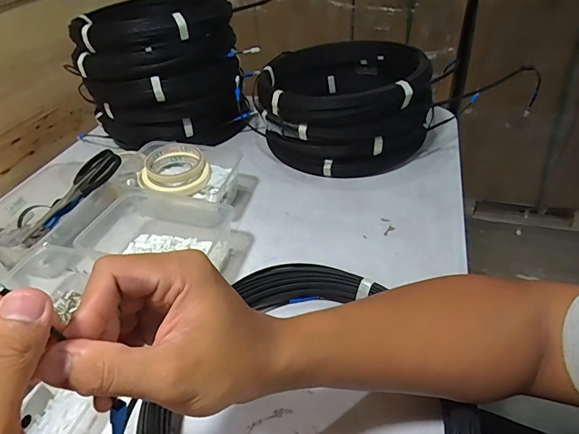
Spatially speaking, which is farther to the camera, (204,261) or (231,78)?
(231,78)

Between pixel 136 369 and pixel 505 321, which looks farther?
pixel 505 321

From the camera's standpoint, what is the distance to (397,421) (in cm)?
35.0

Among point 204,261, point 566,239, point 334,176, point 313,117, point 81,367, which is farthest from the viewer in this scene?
point 566,239

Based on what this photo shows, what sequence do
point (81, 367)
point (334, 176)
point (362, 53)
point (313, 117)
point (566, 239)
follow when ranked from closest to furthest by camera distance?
point (81, 367)
point (313, 117)
point (334, 176)
point (362, 53)
point (566, 239)

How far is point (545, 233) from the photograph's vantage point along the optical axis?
1.491 metres

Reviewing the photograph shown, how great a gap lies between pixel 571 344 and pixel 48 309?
0.334m

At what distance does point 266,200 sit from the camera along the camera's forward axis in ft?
2.034

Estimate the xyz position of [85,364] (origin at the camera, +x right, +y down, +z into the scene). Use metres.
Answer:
(-0.092, 0.067, 0.177)

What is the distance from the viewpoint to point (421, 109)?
1.967ft

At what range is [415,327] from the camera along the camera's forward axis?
10.60 inches

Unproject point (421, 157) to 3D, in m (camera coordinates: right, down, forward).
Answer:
(0.225, -0.102, 0.668)

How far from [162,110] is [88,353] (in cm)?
54.9

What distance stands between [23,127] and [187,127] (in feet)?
1.287

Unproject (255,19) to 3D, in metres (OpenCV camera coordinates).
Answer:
(-0.118, -0.681, 1.346)

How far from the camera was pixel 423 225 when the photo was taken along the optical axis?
537 mm

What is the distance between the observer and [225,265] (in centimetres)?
51.6

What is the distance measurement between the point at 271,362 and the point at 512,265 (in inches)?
55.44

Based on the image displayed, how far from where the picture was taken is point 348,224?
0.560 m

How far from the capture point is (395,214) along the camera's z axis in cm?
56.2

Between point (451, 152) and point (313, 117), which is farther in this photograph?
point (451, 152)

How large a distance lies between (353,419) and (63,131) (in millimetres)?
894

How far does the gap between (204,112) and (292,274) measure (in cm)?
38.3
